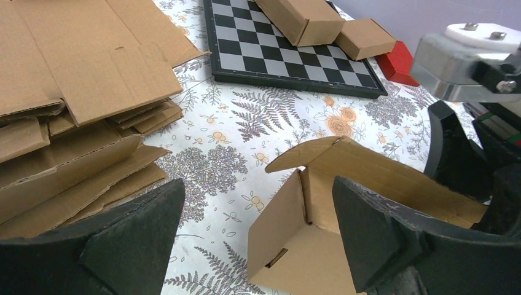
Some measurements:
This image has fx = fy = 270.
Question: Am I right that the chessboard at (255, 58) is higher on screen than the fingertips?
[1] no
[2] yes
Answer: [2]

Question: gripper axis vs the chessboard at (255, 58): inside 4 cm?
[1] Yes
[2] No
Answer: [2]

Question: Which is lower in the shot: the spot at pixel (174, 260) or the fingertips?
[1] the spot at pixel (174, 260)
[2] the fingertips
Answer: [1]

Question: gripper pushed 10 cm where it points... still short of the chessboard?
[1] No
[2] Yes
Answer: [2]

